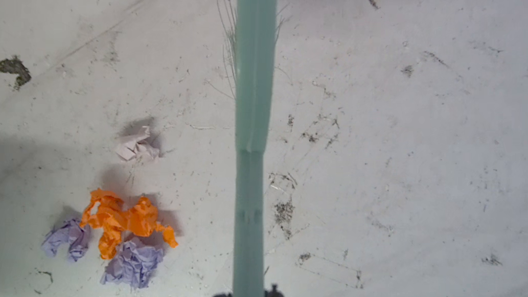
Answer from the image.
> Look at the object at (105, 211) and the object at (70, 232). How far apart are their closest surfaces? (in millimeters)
10
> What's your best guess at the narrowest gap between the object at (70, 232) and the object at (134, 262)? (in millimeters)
23
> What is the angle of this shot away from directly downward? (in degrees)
6
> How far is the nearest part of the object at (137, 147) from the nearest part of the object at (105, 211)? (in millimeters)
26
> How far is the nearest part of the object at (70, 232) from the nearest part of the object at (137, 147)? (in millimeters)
65
